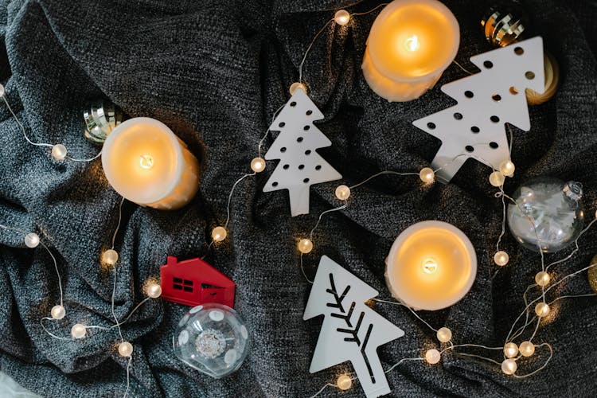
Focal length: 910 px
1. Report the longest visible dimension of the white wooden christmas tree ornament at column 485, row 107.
I'd say 5.8 inches.
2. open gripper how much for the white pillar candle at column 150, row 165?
I'd estimate 2.7 inches.
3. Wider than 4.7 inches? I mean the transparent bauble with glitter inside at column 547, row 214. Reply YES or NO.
NO
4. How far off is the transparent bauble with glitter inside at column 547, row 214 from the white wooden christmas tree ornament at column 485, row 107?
Roughly 4.2 inches in a straight line.
